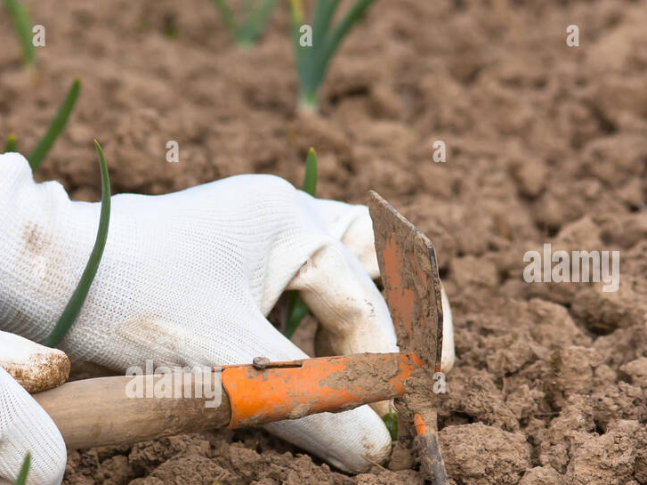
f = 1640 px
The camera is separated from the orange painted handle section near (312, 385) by 0.575 meters.
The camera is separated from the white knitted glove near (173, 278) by 0.608 meters.
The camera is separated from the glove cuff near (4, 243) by 0.597 meters.
